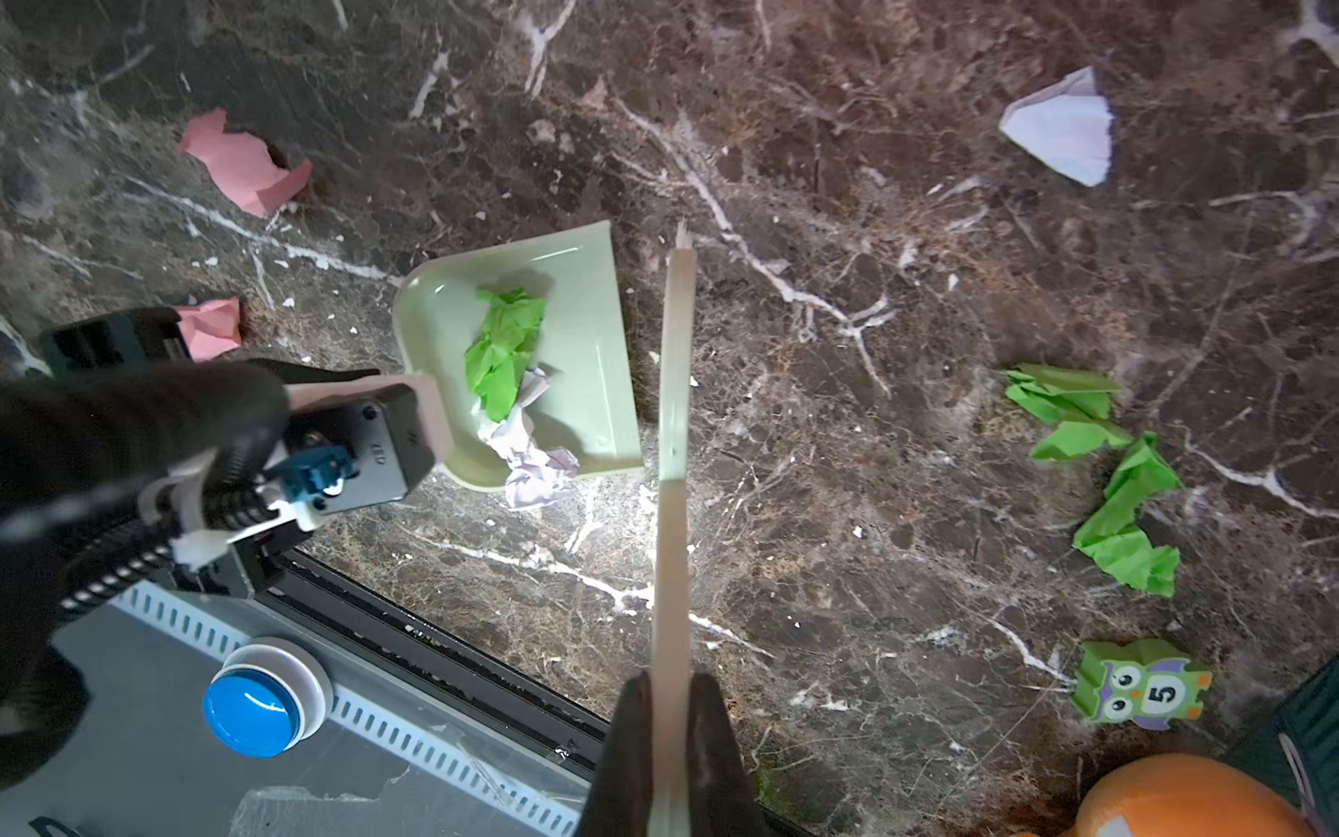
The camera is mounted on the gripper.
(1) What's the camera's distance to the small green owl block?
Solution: 12.3 inches
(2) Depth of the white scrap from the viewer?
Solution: 9.7 inches
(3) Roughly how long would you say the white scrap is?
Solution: 2.2 inches
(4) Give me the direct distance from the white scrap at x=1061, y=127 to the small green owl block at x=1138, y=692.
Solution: 13.3 inches
